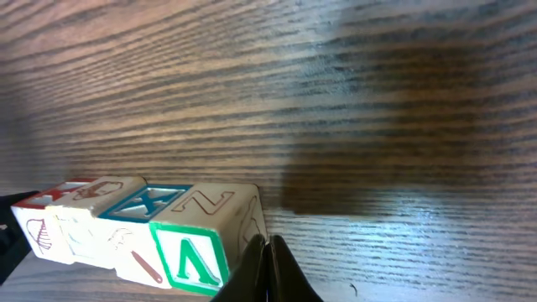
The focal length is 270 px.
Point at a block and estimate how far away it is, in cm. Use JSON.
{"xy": [204, 227], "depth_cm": 8.6}
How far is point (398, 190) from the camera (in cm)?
8.9
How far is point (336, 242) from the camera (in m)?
0.10
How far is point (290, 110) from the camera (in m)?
0.09
